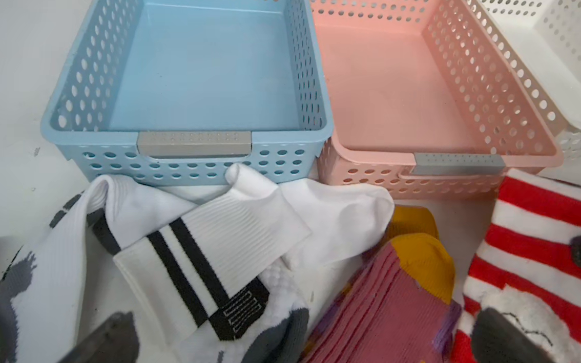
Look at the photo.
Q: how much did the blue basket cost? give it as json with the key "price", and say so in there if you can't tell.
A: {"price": "can't tell from the photo"}
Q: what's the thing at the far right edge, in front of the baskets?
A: it's a red and white striped sock.
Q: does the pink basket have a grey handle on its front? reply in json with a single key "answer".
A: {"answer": "yes"}
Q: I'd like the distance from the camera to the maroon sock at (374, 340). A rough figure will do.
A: 26 centimetres
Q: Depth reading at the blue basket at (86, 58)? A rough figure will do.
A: 29 centimetres
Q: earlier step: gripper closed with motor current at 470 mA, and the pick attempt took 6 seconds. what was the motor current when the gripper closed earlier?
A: the motor current was 470 mA.
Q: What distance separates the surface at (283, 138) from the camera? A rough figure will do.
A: 26 centimetres
